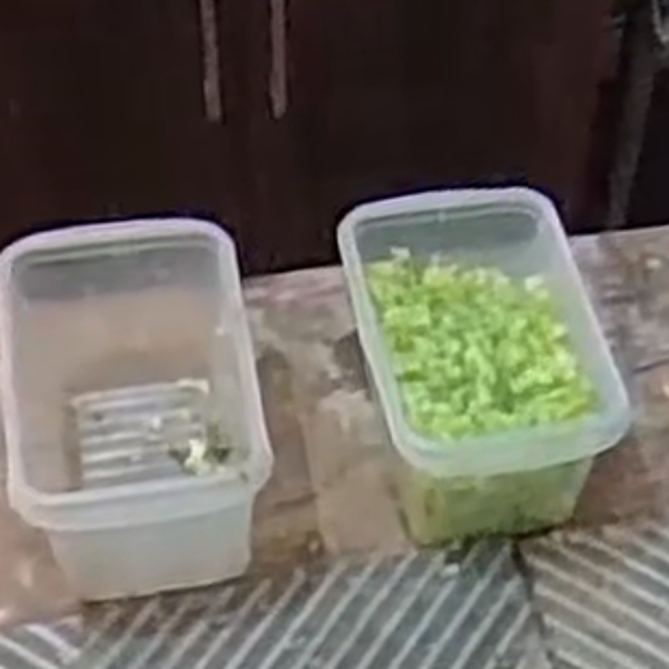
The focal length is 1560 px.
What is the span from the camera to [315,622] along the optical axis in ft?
2.27

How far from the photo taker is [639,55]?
4.782 feet

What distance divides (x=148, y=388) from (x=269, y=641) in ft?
0.55

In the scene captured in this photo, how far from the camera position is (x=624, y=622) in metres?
0.69

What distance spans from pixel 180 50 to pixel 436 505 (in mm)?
717

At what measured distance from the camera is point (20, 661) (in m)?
0.69

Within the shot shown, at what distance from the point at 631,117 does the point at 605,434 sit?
2.958 ft

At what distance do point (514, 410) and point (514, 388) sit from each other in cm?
1.1

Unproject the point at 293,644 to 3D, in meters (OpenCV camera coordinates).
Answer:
(-0.018, 0.136, 0.687)

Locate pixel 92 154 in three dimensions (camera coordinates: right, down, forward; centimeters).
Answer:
(-20.4, -15.3, 138.0)

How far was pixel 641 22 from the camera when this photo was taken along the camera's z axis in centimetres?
140.8

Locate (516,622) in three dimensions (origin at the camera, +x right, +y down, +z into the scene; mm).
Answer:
(82, 130, 693)

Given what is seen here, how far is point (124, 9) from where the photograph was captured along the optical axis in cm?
130.7

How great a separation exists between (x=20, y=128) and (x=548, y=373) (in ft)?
2.54

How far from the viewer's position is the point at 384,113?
135.7cm

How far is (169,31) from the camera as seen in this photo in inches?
51.69

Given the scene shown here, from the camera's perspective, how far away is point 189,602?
705mm
